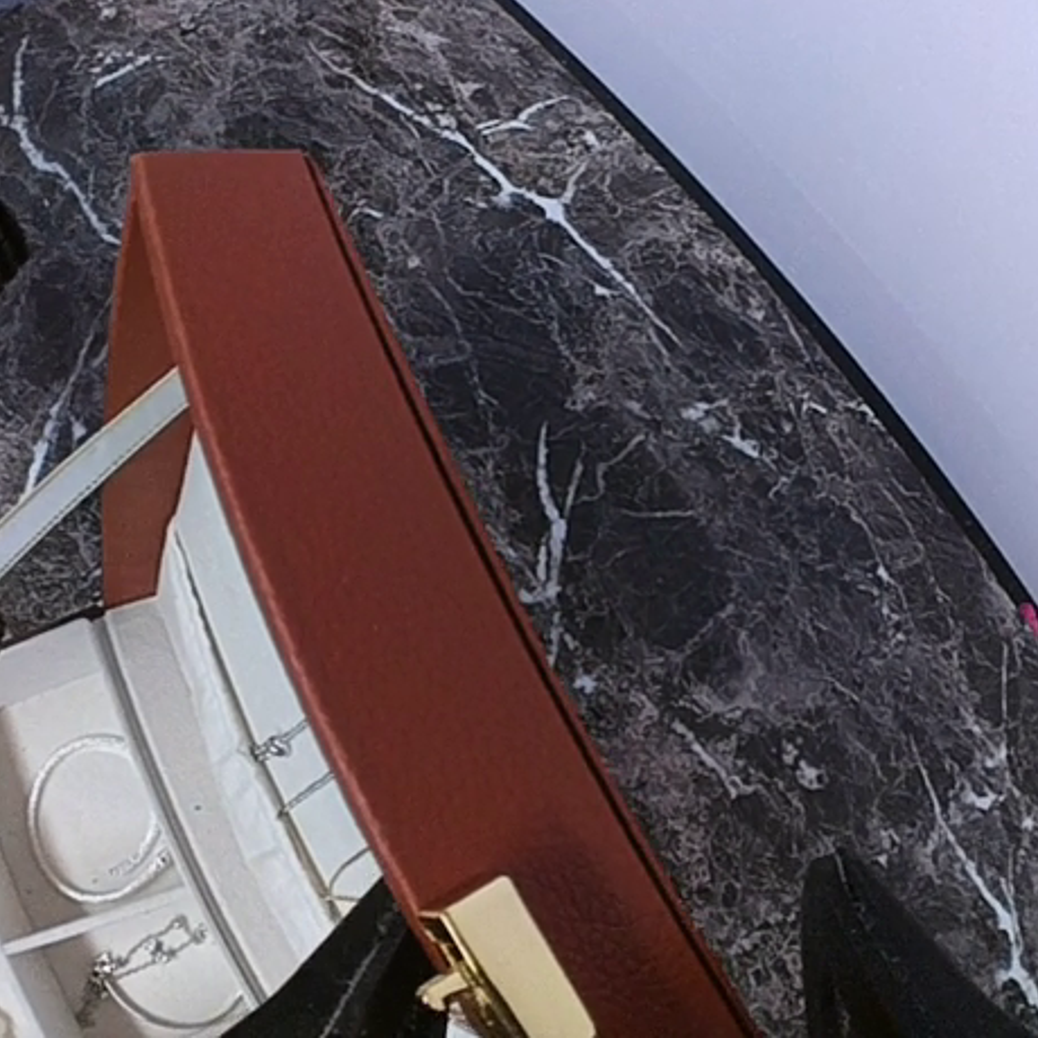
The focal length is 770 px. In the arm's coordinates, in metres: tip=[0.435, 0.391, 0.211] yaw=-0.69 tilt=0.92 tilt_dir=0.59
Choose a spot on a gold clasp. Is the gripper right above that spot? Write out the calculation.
Gold clasp: at (506, 982)
Where the gripper would land: (626, 890)
Error right in the picture ≈ -0.021 m
Error up in the picture ≈ -0.007 m
Picture right, in the arm's axes = (cos(yaw), sin(yaw)) = (cos(-0.69), sin(-0.69)) = (0.771, -0.637)
Picture up, in the arm's axes = (-sin(yaw), cos(yaw)) = (0.637, 0.771)
Move = error right × picture right + error up × picture up = -0.021 × (0.771, -0.637) + (-0.007) × (0.637, 0.771) = (-0.021, 0.008) m
Goal = tip + move = (0.435, 0.391) + (-0.021, 0.008) = (0.414, 0.399) m
Length of the move = √((-0.021)² + 0.008²) = 0.022 m
Lined up (within 0.02 m)? 0.022 ≥ 0.02, so no
